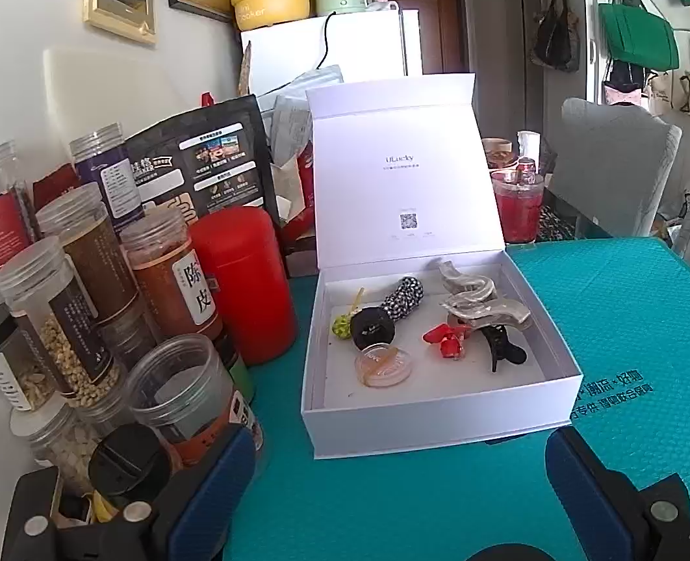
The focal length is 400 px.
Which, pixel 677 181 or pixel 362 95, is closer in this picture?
pixel 362 95

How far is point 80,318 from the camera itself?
0.239 m

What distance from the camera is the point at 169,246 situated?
0.301m

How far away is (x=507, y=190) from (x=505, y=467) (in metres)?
0.403

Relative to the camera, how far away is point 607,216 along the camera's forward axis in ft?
2.684

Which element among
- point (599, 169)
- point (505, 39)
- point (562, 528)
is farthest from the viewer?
point (505, 39)

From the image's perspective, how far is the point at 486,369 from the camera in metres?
0.360

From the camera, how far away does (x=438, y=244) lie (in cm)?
45.7

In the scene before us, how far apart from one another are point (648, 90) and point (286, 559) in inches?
93.68

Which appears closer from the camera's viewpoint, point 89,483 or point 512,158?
point 89,483

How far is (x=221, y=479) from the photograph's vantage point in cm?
8.9

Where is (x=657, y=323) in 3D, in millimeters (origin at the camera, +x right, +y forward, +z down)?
(367, 364, 43)

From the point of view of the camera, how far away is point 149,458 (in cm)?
20.6

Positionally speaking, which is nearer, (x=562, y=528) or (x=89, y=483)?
(x=562, y=528)

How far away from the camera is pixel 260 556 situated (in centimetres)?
23.6

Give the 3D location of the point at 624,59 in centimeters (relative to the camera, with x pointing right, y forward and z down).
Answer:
(131.3, 138.2, -114.7)

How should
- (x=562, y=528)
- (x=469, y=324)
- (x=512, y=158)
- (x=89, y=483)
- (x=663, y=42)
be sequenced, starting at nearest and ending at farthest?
1. (x=562, y=528)
2. (x=89, y=483)
3. (x=469, y=324)
4. (x=512, y=158)
5. (x=663, y=42)

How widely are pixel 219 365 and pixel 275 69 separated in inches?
39.70

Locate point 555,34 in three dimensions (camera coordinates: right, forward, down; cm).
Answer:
(115.2, 176.5, -148.5)

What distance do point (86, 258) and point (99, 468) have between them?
0.495ft

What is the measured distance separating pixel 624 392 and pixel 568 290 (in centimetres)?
17.8

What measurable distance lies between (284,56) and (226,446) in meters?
1.146

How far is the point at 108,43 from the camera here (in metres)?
0.449
